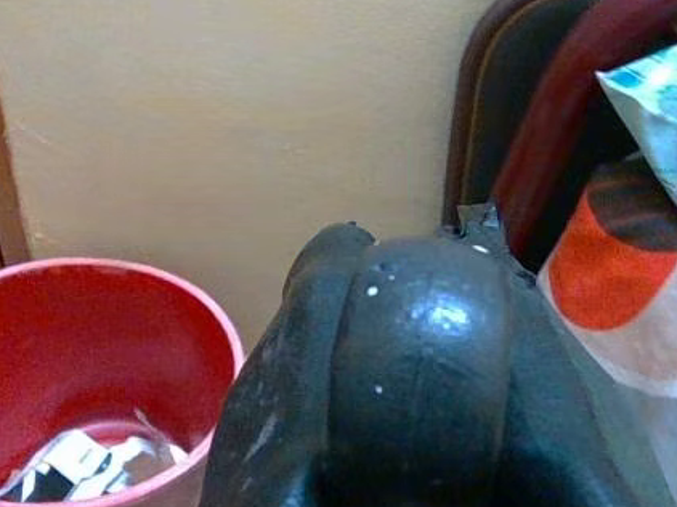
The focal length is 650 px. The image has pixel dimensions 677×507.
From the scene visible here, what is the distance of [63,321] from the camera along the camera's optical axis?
72.8 centimetres

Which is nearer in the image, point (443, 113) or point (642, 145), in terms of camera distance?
point (642, 145)

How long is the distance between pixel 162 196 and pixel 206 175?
0.180 ft

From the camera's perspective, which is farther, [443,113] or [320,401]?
[443,113]

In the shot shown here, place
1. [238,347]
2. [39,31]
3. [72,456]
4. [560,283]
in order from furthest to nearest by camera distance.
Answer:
[72,456] > [238,347] > [39,31] > [560,283]

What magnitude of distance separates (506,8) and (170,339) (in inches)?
19.32

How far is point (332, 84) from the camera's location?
23.14 inches

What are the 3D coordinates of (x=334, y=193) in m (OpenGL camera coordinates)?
(-0.003, 0.063, -0.676)

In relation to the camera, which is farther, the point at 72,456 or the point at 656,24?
the point at 72,456

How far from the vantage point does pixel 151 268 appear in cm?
69.8

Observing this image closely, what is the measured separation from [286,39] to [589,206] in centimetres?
28.7

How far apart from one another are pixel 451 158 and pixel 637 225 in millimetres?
214

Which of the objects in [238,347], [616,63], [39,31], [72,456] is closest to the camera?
[616,63]

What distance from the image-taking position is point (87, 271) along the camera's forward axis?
69.5 centimetres

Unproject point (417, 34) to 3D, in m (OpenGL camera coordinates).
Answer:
(0.069, 0.190, -0.556)

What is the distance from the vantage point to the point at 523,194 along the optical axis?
53.2cm

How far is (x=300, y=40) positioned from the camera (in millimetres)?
559

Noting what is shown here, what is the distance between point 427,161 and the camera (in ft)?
2.126

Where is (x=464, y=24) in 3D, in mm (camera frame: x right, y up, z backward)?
(109, 197, -550)

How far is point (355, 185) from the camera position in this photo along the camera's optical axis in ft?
2.191

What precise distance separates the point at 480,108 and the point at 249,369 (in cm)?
51.6

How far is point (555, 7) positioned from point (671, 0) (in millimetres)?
92

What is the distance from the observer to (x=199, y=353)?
0.724 metres
